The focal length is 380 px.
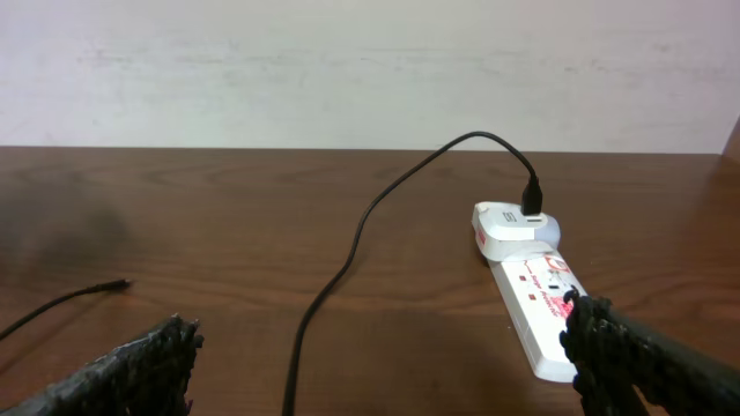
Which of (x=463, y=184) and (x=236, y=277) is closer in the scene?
(x=236, y=277)

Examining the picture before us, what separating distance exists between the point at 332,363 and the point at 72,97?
605 millimetres

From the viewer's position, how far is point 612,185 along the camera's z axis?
0.512 m

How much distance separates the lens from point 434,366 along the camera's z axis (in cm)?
27.4

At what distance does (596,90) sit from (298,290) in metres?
0.524

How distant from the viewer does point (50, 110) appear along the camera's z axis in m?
0.594

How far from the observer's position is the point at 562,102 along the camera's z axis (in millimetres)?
569

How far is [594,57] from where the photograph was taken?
53.4cm

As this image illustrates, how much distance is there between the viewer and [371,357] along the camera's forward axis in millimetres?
281

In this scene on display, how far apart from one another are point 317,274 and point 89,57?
1.637 ft

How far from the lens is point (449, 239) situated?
40.9cm

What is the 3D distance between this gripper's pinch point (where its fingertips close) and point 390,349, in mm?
207

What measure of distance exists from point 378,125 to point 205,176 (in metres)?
0.270

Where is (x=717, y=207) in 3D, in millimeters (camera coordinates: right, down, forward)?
(440, 2, 466)

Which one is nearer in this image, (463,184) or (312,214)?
(312,214)

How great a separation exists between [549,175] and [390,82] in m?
0.269

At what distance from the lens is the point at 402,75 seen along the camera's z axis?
55.3 centimetres

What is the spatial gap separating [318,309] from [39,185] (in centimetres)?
46.6

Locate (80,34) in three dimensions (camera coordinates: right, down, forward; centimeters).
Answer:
(-41.1, -24.8, 53.4)

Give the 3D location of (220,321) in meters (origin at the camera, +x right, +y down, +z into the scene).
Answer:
(-0.121, 0.096, 0.309)

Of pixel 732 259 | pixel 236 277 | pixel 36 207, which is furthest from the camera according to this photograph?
pixel 36 207

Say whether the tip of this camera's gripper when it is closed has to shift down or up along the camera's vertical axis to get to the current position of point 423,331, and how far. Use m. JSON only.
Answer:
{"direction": "down", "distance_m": 0.066}

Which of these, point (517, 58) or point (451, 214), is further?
point (517, 58)

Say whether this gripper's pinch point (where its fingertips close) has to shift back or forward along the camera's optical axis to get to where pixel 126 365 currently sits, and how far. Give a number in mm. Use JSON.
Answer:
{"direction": "back", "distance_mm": 23}

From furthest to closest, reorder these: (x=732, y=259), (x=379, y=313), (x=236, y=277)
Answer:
(x=732, y=259) → (x=236, y=277) → (x=379, y=313)

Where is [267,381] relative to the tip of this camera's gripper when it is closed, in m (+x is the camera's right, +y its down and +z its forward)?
(-0.069, 0.089, 0.169)

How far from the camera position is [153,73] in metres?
0.560
